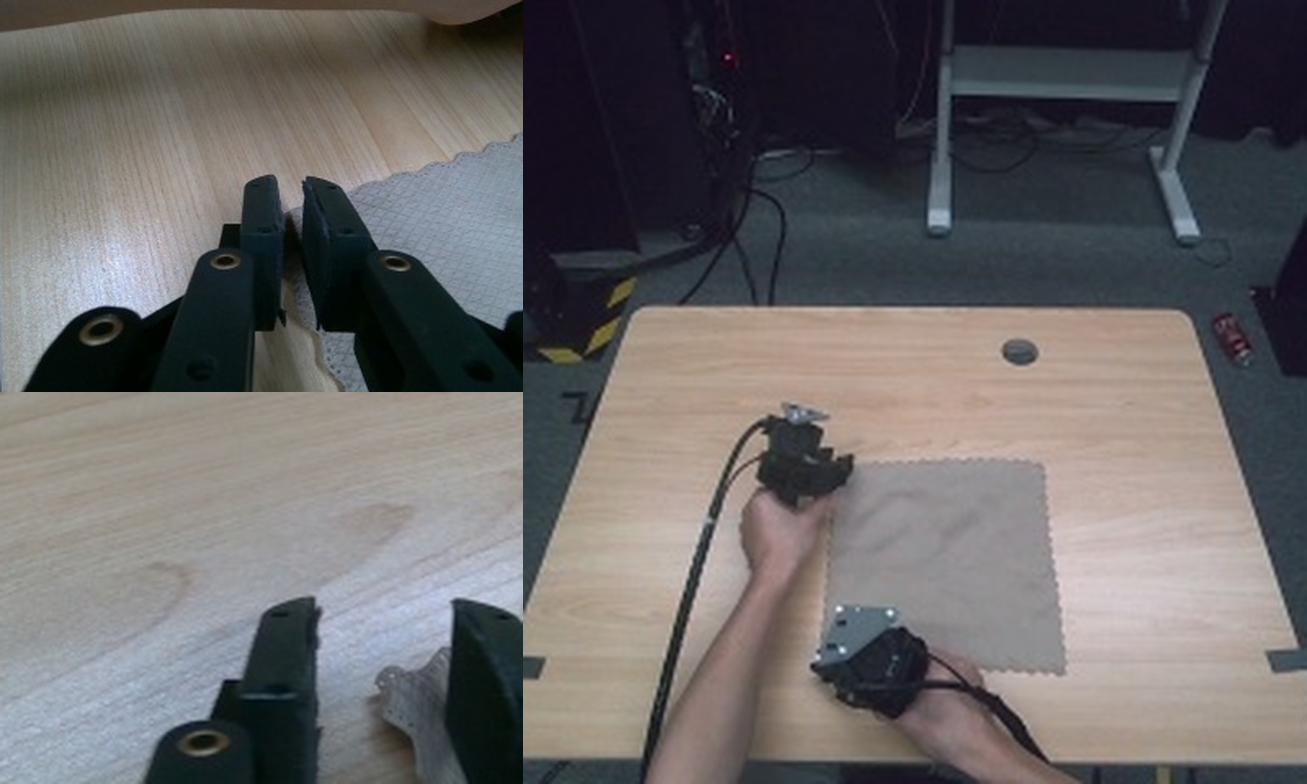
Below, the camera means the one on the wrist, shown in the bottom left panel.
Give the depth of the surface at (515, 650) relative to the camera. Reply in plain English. From the lens, the surface at (515, 650) is about 7.6 cm away.
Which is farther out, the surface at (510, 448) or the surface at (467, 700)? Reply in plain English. Of the pair the surface at (510, 448) and the surface at (467, 700), the one farther out is the surface at (510, 448).
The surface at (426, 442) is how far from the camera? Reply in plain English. By my estimate, the surface at (426, 442) is 14.3 cm from the camera.
